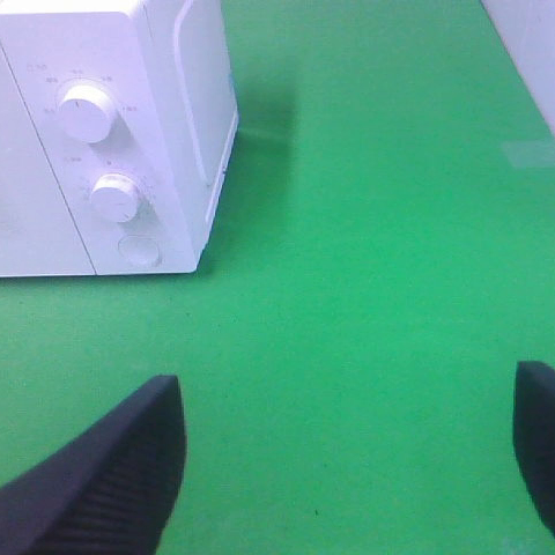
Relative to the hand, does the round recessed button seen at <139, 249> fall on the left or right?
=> Left
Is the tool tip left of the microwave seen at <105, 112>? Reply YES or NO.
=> NO
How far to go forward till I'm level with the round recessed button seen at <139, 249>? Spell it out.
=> Three hundred eighty-one millimetres
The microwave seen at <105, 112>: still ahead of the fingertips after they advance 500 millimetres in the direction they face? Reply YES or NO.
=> NO
